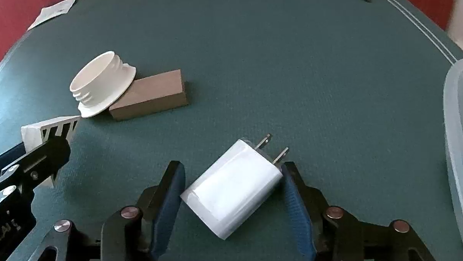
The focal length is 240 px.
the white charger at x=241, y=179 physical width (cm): 3
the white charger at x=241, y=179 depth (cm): 10
